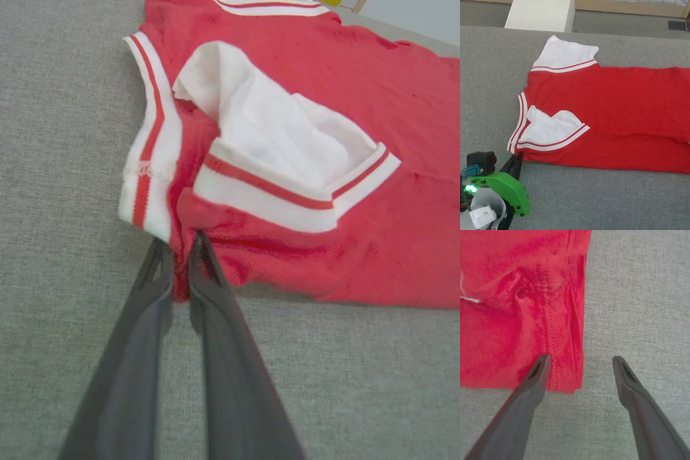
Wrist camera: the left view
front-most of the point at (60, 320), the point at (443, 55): The point at (60, 320)
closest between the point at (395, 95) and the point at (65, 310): The point at (65, 310)
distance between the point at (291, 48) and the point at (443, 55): 19.0 centimeters
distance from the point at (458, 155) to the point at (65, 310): 26.3 centimeters
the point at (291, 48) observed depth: 23.8 centimeters
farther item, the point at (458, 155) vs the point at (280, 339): The point at (458, 155)
